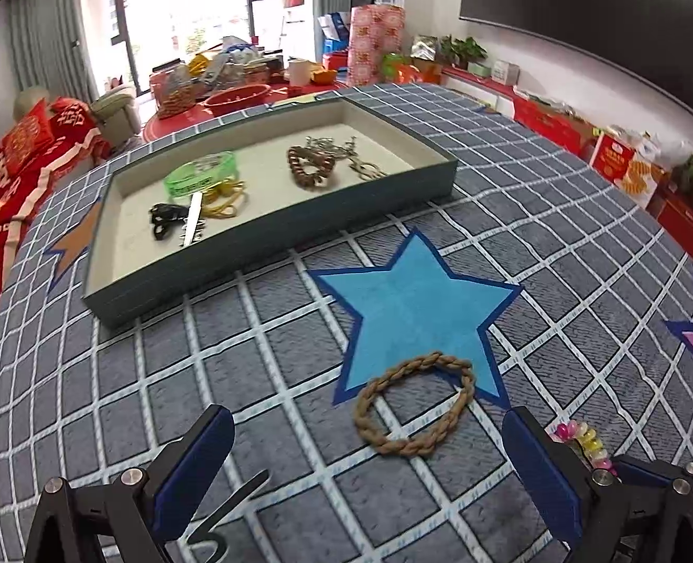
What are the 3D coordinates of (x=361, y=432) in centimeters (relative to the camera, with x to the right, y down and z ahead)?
(0.6, 6.7, 13.2)

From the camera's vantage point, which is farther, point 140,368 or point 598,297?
point 598,297

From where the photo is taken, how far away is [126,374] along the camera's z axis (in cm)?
15.8

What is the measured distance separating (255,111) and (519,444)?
0.536m

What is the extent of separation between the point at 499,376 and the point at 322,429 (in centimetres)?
9.5

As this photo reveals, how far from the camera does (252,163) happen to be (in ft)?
1.011

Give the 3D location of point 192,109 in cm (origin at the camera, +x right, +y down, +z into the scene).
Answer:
(-55.9, -63.3, 95.7)

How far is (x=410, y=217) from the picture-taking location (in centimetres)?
24.0

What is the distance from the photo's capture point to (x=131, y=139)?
1.956 meters

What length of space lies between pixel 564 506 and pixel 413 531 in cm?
7.6

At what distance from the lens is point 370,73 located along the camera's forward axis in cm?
225.3

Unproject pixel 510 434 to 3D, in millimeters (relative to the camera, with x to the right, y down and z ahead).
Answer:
(56, 51, 91)

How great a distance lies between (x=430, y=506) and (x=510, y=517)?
0.039 m

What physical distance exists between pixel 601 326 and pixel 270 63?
54.82 inches

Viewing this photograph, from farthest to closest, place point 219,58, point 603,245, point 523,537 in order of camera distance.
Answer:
point 219,58 → point 603,245 → point 523,537

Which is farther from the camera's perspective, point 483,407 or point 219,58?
point 219,58

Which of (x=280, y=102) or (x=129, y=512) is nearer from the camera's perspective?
(x=129, y=512)

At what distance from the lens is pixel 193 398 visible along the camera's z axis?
0.489 ft

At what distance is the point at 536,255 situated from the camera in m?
0.214

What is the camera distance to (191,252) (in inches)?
7.04

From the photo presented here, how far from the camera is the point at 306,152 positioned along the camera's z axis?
11.33 inches

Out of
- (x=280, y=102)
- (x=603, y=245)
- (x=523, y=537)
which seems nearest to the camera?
(x=523, y=537)

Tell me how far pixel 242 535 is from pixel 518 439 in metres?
0.120
